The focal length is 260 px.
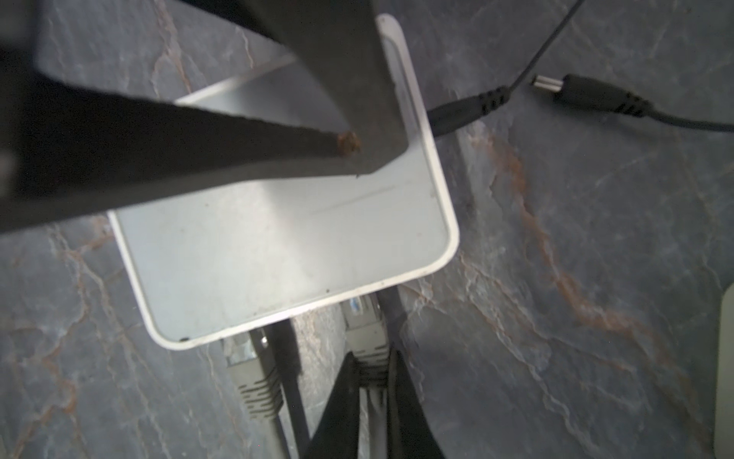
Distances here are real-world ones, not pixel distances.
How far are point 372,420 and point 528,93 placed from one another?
12.7 centimetres

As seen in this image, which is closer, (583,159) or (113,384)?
(583,159)

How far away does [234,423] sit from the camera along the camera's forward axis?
0.108 m

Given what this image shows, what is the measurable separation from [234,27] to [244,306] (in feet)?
0.314

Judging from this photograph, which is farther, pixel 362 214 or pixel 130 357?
pixel 130 357

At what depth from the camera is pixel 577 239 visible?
3.64 inches

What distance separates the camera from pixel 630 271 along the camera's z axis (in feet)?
0.301

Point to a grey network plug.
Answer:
[364,330]

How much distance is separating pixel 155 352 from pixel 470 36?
0.171 metres

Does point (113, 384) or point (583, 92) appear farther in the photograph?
point (113, 384)

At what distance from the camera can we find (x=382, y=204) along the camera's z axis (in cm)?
7.5

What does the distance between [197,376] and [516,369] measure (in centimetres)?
12.9

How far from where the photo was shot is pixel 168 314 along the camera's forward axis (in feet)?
0.289

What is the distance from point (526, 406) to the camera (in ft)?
0.322

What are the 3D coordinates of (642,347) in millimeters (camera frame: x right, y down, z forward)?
(99, 43, 93)

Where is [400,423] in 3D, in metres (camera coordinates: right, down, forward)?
(0.007, 0.046, 0.063)

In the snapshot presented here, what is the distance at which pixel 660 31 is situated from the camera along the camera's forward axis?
8.6 centimetres

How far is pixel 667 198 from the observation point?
89 mm
